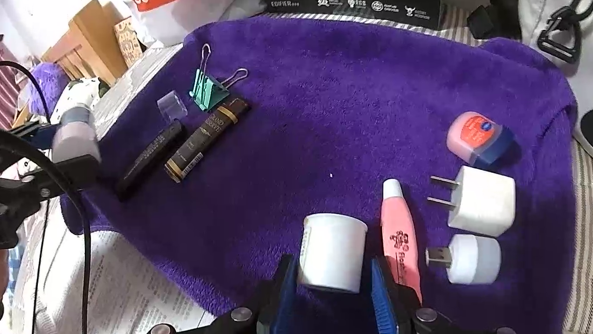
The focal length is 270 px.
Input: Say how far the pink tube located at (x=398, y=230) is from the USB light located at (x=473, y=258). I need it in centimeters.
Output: 3.8 cm
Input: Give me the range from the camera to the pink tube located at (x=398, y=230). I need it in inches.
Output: 4.9 in
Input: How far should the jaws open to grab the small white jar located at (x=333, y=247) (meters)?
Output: 0.027 m
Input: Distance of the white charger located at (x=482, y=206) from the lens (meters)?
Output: 0.110 m
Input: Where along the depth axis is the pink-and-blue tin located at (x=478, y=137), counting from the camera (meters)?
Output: 0.134 m
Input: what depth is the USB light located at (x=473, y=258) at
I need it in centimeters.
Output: 10.3 cm
